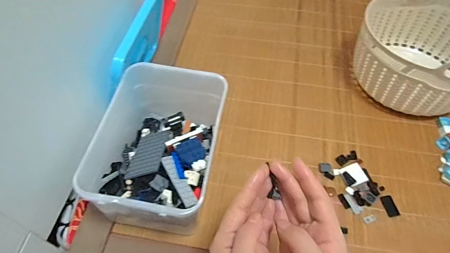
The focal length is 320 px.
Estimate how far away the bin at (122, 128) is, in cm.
45.3
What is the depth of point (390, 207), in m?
0.461
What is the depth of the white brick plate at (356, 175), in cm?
48.9
